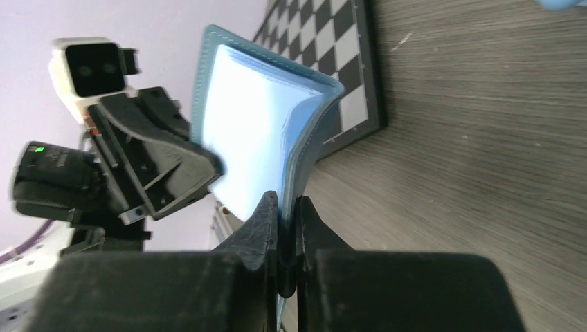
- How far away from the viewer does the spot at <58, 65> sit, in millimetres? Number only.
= 227
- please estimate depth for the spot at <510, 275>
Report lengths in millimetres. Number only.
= 175
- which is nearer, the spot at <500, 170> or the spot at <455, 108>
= spot at <500, 170>
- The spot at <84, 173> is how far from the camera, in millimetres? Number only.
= 271
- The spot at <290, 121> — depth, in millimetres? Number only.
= 147
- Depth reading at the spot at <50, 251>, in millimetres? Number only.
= 315
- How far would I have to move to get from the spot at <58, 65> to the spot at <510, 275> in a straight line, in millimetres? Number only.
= 344
